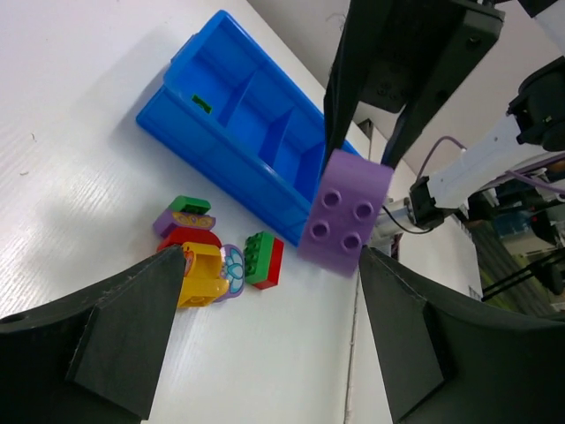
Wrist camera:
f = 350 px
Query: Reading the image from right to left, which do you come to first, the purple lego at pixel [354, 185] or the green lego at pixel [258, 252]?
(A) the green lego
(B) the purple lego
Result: B
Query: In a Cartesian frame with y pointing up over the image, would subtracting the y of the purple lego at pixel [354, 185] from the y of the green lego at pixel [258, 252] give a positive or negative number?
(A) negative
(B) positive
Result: A
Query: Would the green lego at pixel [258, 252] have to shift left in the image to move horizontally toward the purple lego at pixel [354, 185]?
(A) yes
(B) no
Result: B
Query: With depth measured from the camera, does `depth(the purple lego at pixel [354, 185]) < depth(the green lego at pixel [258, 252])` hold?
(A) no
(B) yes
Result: B
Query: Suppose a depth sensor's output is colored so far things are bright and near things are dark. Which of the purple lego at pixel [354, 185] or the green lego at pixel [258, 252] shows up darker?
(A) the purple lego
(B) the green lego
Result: A
